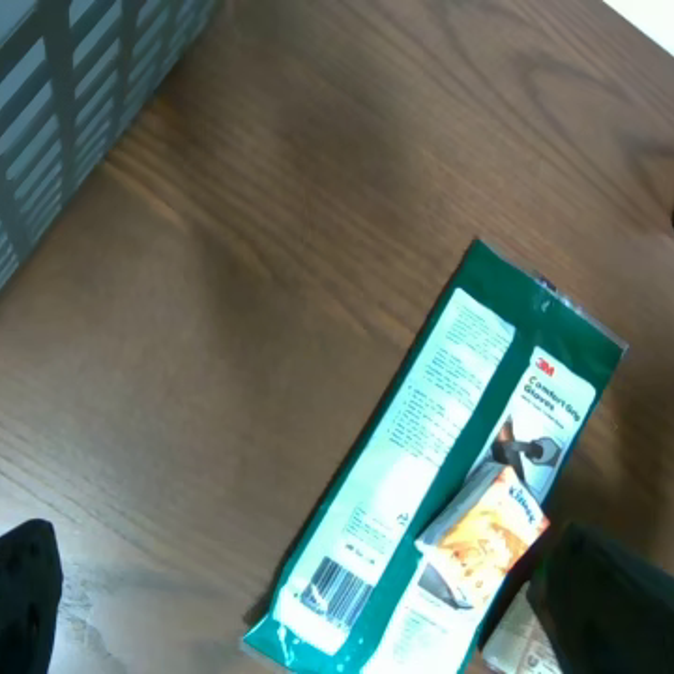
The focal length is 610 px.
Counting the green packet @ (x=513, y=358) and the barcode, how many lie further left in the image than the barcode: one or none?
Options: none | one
none
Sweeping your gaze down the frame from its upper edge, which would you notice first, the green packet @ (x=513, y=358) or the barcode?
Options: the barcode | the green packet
the green packet
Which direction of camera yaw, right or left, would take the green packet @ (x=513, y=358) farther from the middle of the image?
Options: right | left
left
